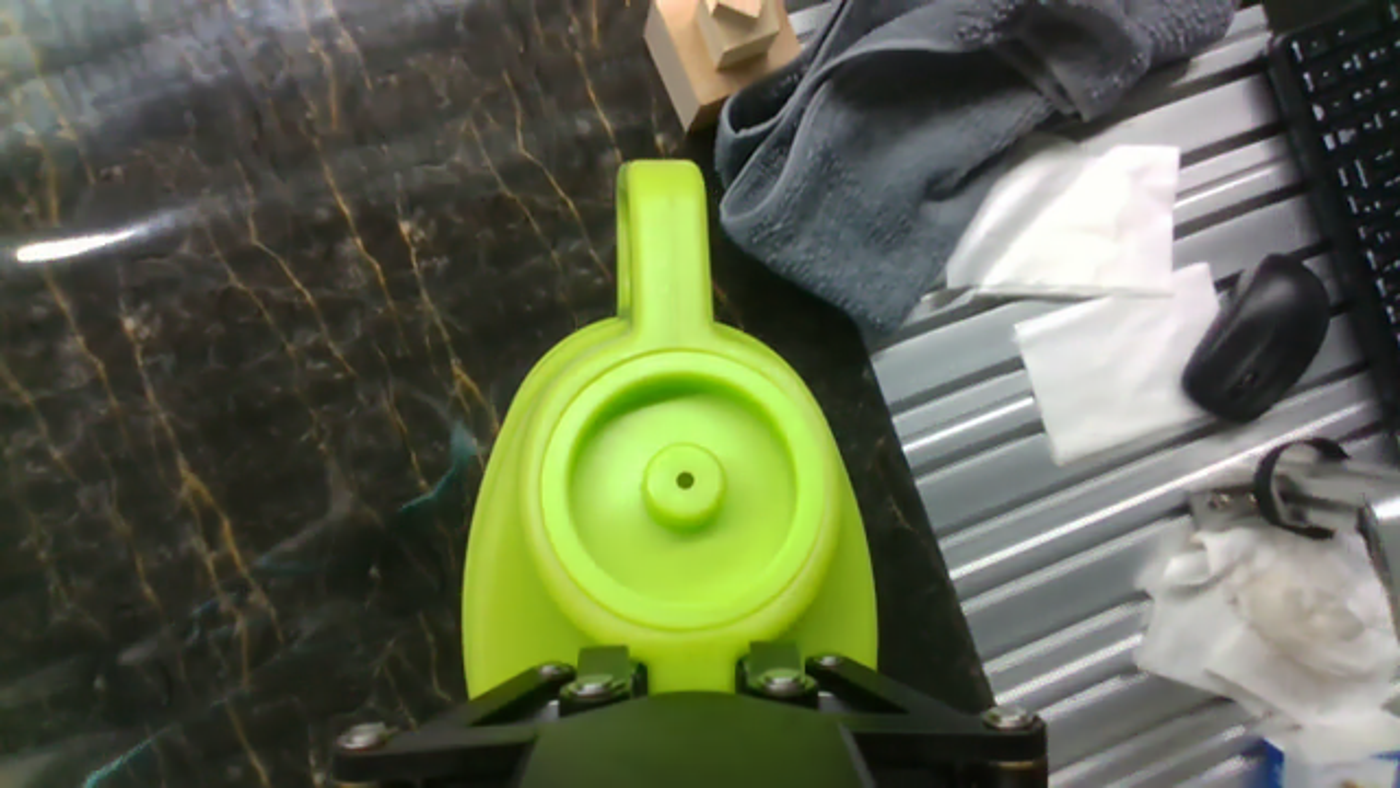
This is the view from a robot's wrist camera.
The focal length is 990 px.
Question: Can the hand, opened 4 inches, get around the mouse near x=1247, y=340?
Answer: Yes.

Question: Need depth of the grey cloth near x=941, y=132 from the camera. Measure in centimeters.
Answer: 53.2 centimeters.

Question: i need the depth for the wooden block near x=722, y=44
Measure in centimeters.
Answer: 47.1 centimeters.

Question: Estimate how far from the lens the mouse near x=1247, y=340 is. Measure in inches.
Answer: 22.8 inches.

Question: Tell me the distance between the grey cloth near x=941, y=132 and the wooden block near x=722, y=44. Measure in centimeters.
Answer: 13.5 centimeters.

